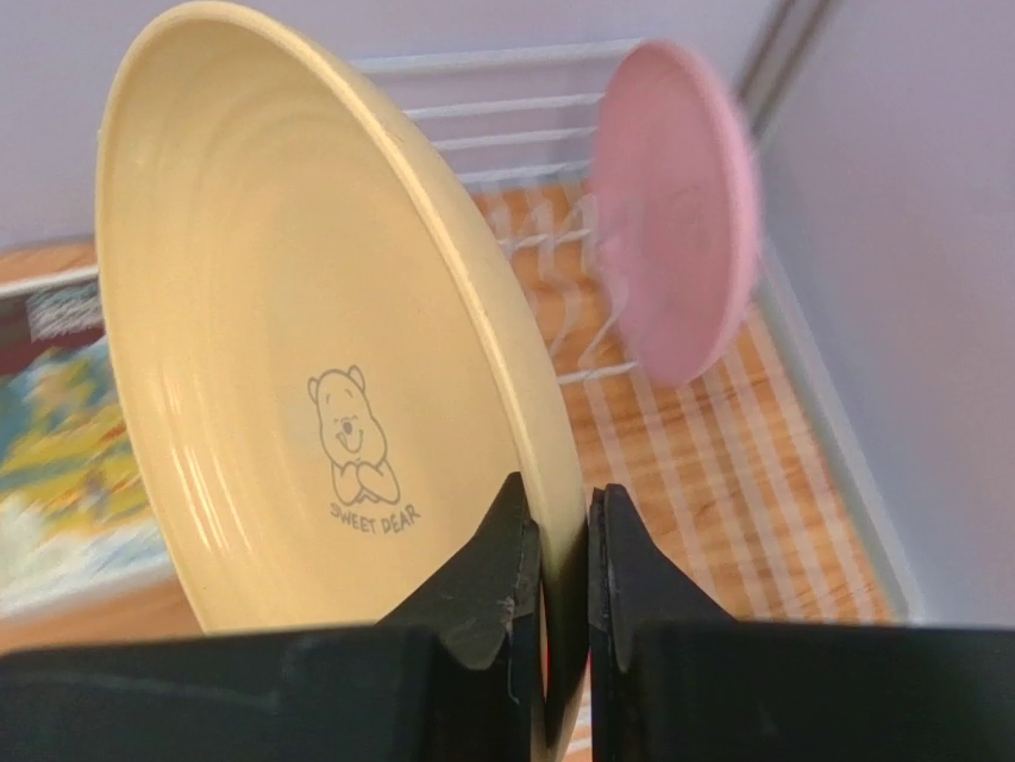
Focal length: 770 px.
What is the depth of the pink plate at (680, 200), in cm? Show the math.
True size: about 18.7 cm
Opposite edges: (668, 42), (683, 384)
Apparent size = sqrt((683 - 668)^2 + (384 - 42)^2) = 342 px
Depth = focal length * true size / apparent size = 770 * 18.7 / 342 = 42.1 cm
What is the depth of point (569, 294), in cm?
55.5
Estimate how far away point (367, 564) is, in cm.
20.9
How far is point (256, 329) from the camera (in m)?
0.216
